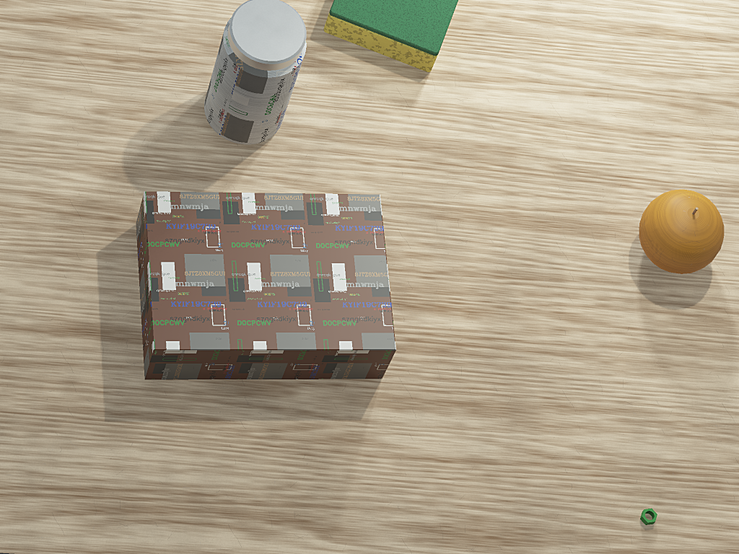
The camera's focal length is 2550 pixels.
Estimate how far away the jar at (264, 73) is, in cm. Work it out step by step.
Real span ~ 7.3 cm
Endpoints: (217, 58), (294, 84)
Apparent span = sqrt((294 - 217)**2 + (84 - 58)**2) = 81 px
Depth = focal length * real span / apparent span = 2550 * 7.3 / 81 = 229.8 cm
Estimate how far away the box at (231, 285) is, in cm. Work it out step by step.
Real span ~ 22.1 cm
Endpoints: (139, 285), (389, 285)
Apparent span = 389 - 139 = 250 px
Depth = focal length * real span / apparent span = 2550 * 22.1 / 250 = 225.4 cm
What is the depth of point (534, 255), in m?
2.383
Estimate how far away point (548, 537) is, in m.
2.258
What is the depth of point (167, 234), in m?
2.245
